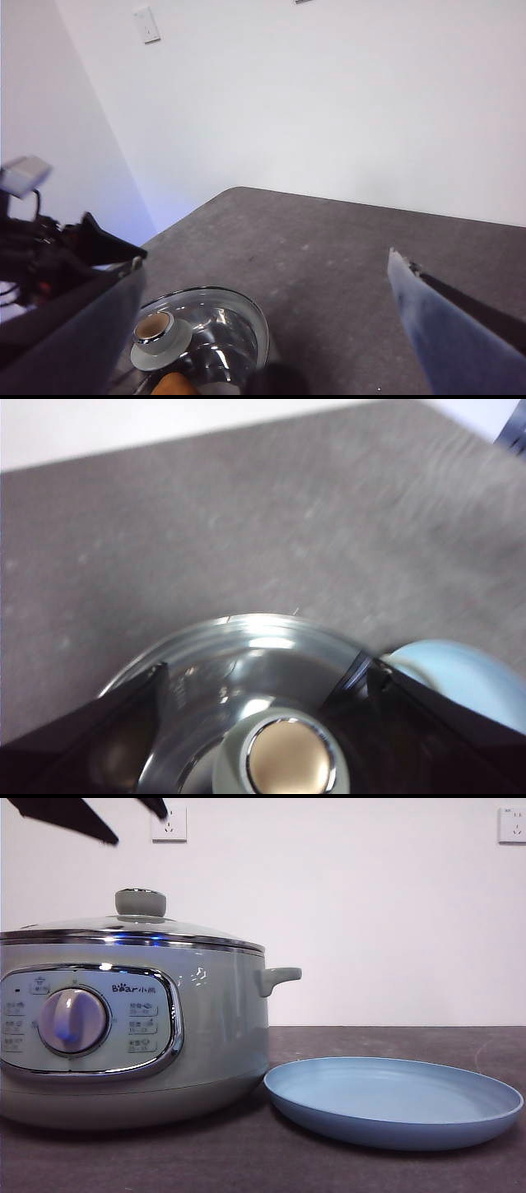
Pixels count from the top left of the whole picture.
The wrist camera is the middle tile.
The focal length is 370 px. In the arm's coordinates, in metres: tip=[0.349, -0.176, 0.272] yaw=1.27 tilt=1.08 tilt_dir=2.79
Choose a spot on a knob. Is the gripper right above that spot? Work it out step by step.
Knob: at (288, 761)
Where the gripper would land: (256, 736)
Offset right in the image ≈ 0.015 m
Offset up in the image ≈ -0.010 m
Image right, in the arm's axes = (cos(yaw), sin(yaw)) = (cos(1.27), sin(1.27)) = (0.296, 0.955)
Image up, in the arm's axes = (-sin(yaw), cos(yaw)) = (-0.955, 0.296)
Move = offset right · image right + offset up · image up = 0.015 · (0.296, 0.955) + (-0.010) · (-0.955, 0.296) = (0.014, 0.011) m
New position = tip + move = (0.349, -0.176) + (0.014, 0.011) = (0.363, -0.165) m
Length of the move = √(0.014² + 0.011²) = 0.018 m
Lined up (within 0.02 m)? 0.018 < 0.02, so yes
